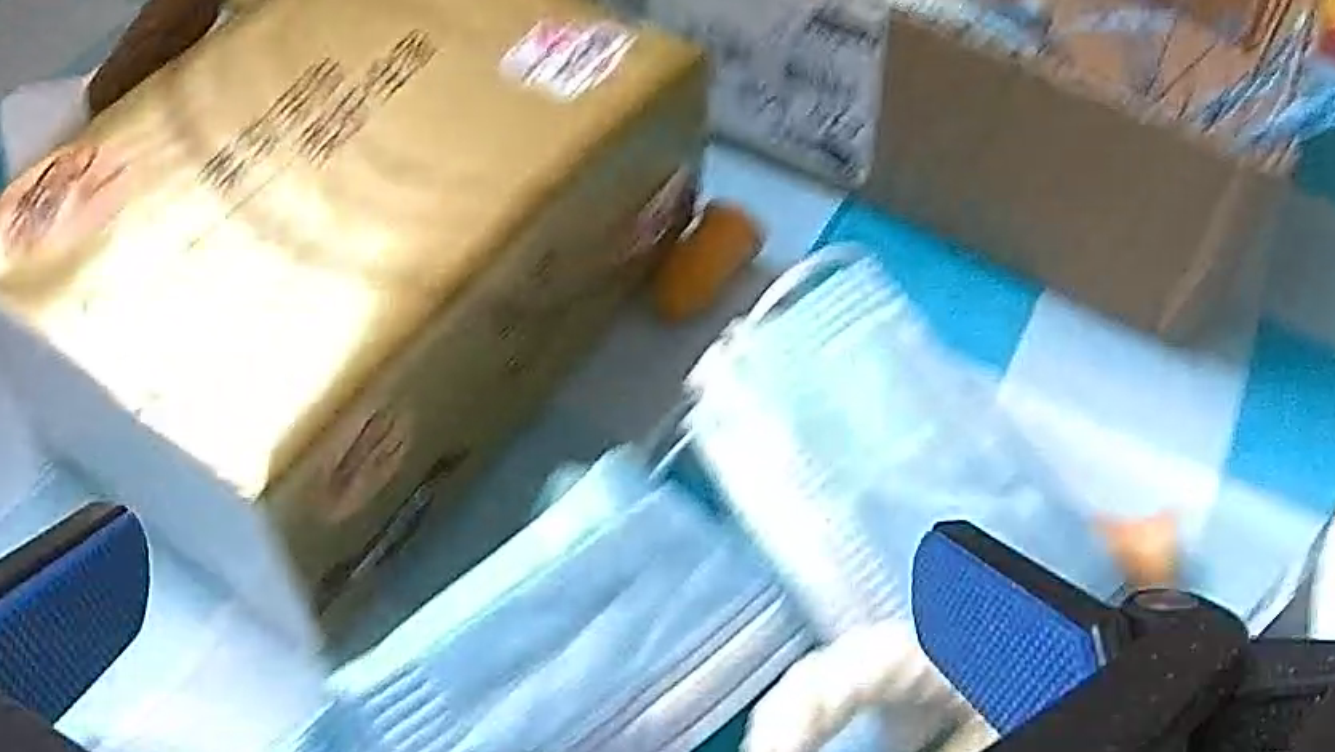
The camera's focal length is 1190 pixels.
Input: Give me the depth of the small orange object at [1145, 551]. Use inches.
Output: 8.2 inches
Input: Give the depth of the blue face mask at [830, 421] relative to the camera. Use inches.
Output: 8.3 inches
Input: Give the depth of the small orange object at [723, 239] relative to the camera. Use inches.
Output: 10.5 inches
